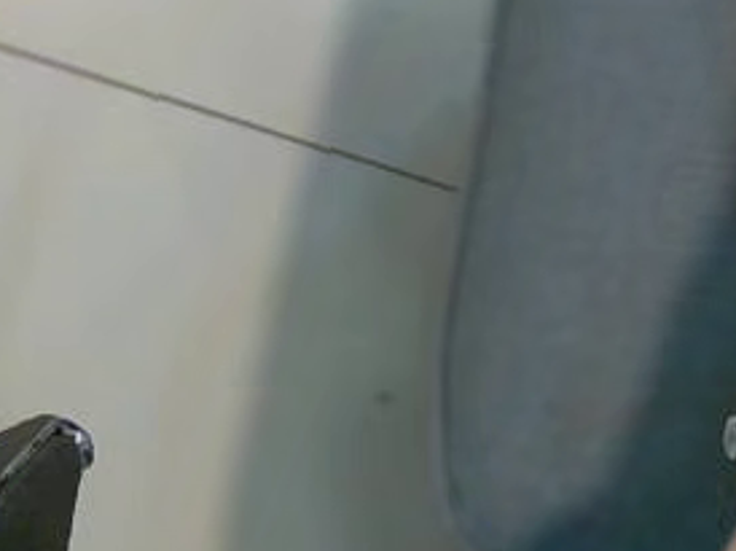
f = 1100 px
Question: Check: point (x=401, y=124) nearer than 50 centimetres to camera? Answer yes or no.
Answer: no

Question: What distance separates point (x=476, y=401) from the camera in centimetres?
Answer: approximately 43.1 centimetres

Question: Who's closer to the camera, point (x=487, y=345) or point (x=216, y=124)?
Answer: point (x=487, y=345)

